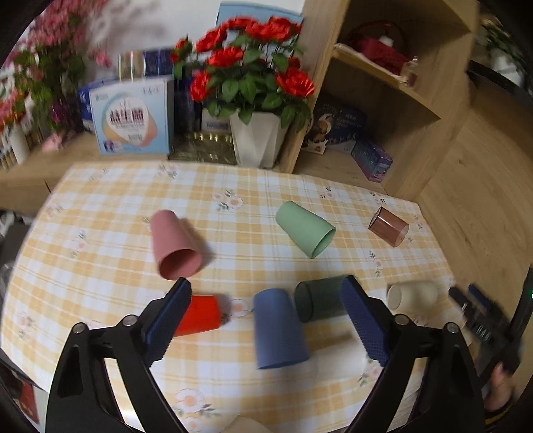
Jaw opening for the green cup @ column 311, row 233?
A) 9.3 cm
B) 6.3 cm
B
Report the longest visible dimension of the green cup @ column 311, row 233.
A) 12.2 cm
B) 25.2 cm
A
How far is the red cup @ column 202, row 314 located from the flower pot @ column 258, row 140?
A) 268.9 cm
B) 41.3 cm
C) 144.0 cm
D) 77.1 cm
B
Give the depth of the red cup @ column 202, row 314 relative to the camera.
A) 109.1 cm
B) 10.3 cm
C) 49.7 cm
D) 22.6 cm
D
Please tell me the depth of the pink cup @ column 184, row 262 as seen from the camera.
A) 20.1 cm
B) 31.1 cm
B
